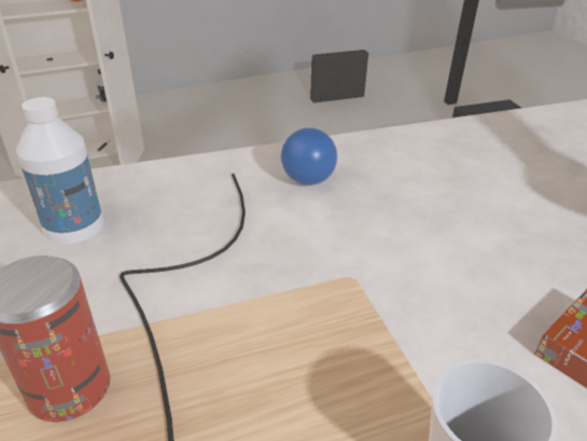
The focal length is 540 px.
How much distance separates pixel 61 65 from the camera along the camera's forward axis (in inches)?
82.18

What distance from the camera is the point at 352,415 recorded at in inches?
17.22

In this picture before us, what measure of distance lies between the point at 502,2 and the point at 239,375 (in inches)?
15.07

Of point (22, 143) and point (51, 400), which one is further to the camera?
point (22, 143)

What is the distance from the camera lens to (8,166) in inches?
89.37

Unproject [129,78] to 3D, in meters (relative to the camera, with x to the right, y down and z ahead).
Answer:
(-0.648, -0.563, 2.175)

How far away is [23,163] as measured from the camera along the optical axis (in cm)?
54.9

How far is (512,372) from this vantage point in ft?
1.174

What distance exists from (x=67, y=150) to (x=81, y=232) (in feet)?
0.322

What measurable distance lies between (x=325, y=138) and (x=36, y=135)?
320 mm

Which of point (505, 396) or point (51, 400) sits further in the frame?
point (51, 400)

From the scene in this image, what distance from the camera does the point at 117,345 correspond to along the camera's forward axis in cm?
49.1

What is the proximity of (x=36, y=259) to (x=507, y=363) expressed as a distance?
1.312 feet

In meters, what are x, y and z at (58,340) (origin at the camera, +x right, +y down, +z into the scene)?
(-0.162, 0.083, 0.378)

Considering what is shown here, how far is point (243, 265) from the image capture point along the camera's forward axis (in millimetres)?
580

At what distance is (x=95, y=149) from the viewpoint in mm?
2375
